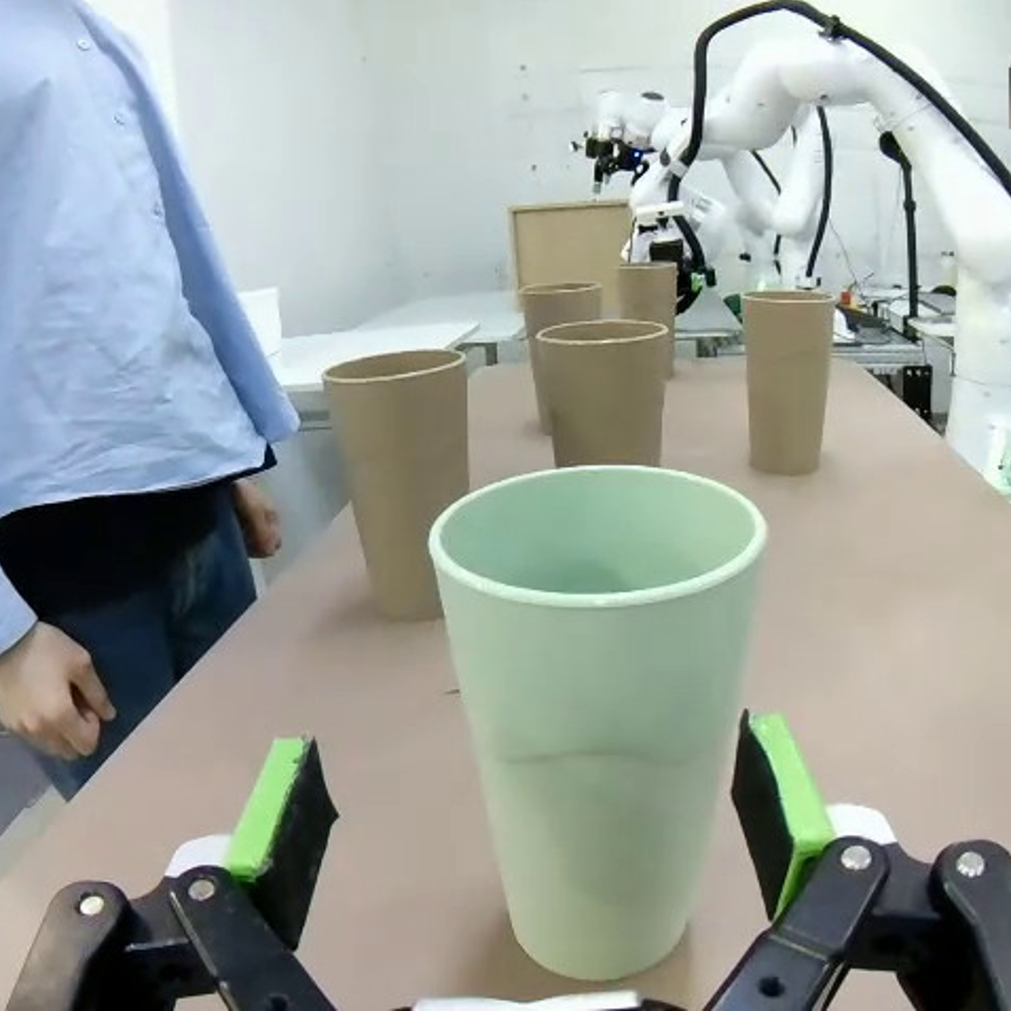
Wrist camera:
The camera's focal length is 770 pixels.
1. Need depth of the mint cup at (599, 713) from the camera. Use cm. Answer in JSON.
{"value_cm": 17.0}
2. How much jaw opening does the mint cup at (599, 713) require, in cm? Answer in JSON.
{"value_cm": 7.1}
